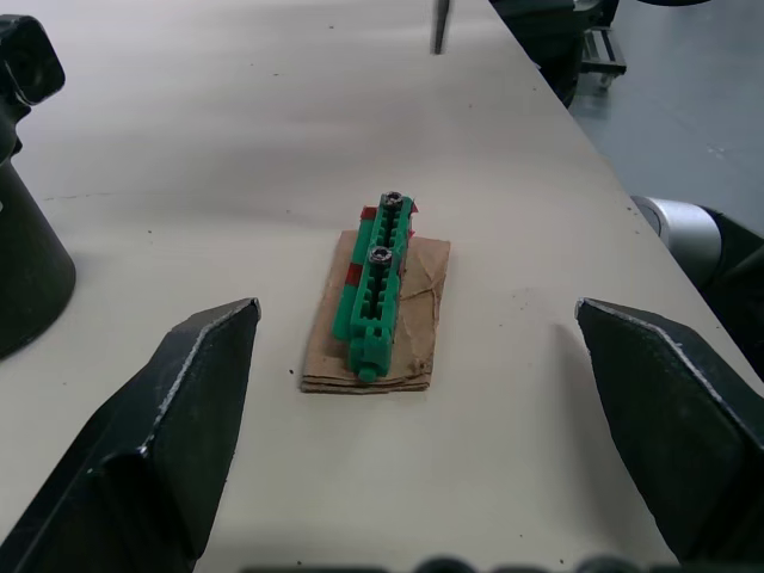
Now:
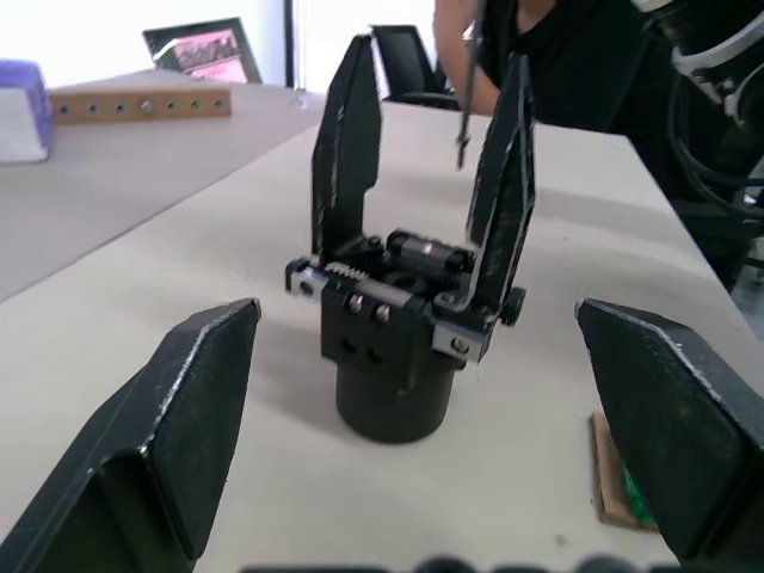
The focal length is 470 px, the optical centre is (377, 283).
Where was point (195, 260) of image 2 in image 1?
out of view
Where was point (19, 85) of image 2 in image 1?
out of view
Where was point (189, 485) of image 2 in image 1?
on the gripper
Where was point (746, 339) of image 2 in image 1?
[549, 94]
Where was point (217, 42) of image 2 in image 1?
out of view
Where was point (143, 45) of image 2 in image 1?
out of view
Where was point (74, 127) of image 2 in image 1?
out of view
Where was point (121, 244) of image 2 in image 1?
out of view
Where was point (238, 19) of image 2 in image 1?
out of view
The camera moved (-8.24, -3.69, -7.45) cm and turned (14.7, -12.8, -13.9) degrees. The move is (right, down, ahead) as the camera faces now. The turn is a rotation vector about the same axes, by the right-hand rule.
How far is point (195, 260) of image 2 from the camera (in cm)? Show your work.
Same point in image 1: out of view, so can't triangulate
Depth by eye ≈ 28.5 cm
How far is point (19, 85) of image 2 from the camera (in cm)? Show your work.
Same point in image 1: out of view, so can't triangulate
Depth by eye ≈ 38.1 cm
